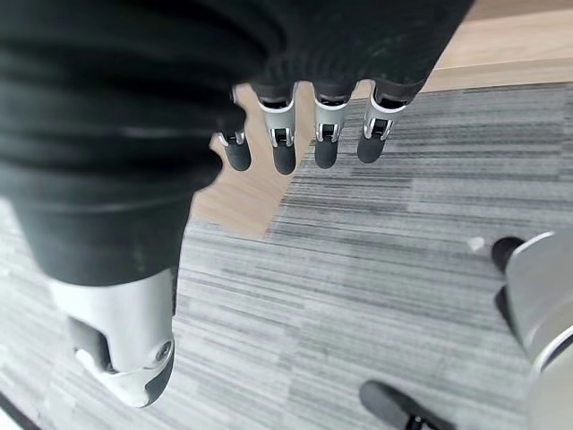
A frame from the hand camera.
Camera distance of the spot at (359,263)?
roughly 61.9 centimeters
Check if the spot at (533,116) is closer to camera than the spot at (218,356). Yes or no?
yes
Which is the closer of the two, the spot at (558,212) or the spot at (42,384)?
the spot at (558,212)
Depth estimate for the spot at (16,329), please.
roughly 120.8 centimeters
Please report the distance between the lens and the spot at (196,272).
roughly 81.6 centimeters
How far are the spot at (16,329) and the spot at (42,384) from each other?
roughly 32.6 centimeters
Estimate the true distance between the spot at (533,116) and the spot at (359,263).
roughly 43.5 centimeters
